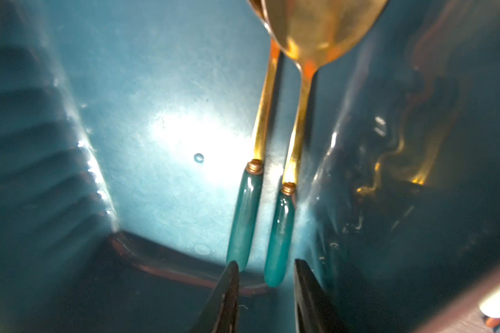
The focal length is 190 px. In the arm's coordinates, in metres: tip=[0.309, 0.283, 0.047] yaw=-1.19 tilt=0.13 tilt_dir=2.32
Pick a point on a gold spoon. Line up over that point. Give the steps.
Gold spoon: at (243, 225)
Spot straight below the gripper: (271, 233)
Error right in the image ≈ -0.017 m
Error up in the image ≈ 0.004 m
Image right, in the arm's axes = (cos(yaw), sin(yaw)) = (cos(-1.19), sin(-1.19)) = (0.372, -0.928)
Image up, in the arm's axes = (-sin(yaw), cos(yaw)) = (0.928, 0.372)
Move = error right · image right + error up · image up = -0.017 · (0.372, -0.928) + 0.004 · (0.928, 0.372) = (-0.003, 0.017) m
New position = tip + move = (0.309, 0.283) + (-0.003, 0.017) = (0.306, 0.300) m
Distance to move = √((-0.003)² + 0.017²) = 0.017 m
Already lined up (within 0.02 m)? 0.017 < 0.02, so yes
